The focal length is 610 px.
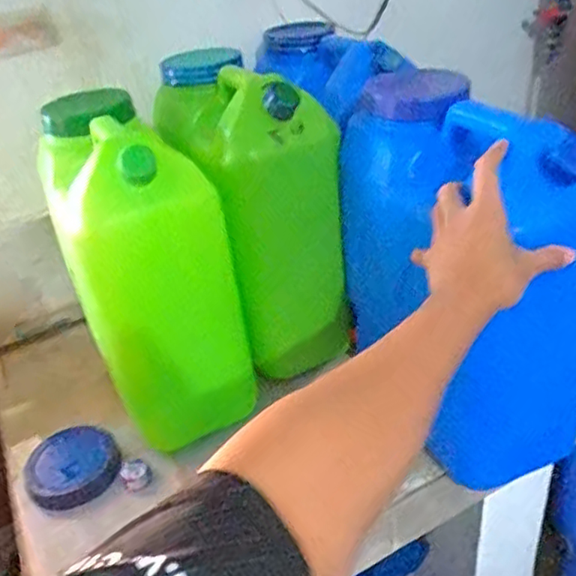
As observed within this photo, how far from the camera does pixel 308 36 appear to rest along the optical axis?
926mm

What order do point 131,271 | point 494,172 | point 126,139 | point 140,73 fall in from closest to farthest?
1. point 494,172
2. point 126,139
3. point 131,271
4. point 140,73

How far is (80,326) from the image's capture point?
1.053 metres

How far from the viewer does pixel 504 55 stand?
132.1 centimetres

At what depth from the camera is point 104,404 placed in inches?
36.92

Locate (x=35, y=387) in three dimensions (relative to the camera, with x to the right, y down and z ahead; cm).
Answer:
(-39.4, 15.5, 94.4)

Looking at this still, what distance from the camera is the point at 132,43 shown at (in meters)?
0.945

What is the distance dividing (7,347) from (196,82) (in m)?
0.560

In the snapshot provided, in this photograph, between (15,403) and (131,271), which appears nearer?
(131,271)

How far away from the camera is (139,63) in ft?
3.212

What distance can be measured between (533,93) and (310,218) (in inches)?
34.69

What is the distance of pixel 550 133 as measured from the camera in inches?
20.15

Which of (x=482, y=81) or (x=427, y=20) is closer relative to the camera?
(x=427, y=20)

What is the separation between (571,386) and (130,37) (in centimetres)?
79.4

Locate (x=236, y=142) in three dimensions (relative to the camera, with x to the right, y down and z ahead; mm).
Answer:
(-61, -173, 716)

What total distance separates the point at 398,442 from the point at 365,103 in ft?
1.517

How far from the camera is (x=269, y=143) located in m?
0.714

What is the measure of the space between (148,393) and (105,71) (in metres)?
0.509

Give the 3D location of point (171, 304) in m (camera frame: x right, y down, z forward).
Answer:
(-0.153, 0.021, 0.796)

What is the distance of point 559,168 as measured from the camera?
1.709 ft

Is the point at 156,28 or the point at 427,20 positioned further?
the point at 427,20

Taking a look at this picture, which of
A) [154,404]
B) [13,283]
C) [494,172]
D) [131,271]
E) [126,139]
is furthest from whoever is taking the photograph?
[13,283]

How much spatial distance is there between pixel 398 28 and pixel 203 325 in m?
0.698
